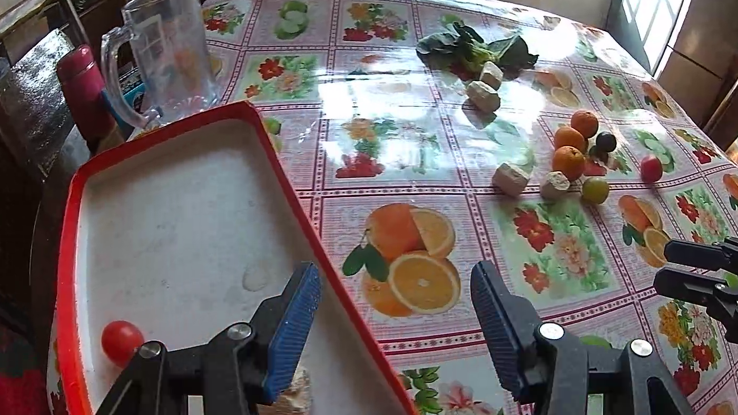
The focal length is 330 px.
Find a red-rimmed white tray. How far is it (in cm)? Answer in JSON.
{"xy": [187, 225], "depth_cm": 21.7}
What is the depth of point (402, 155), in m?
0.29
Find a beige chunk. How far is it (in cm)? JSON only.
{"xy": [485, 99], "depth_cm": 34.1}
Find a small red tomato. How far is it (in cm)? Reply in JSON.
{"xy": [649, 168], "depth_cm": 29.7}
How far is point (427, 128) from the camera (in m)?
0.32
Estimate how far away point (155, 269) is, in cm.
18.7
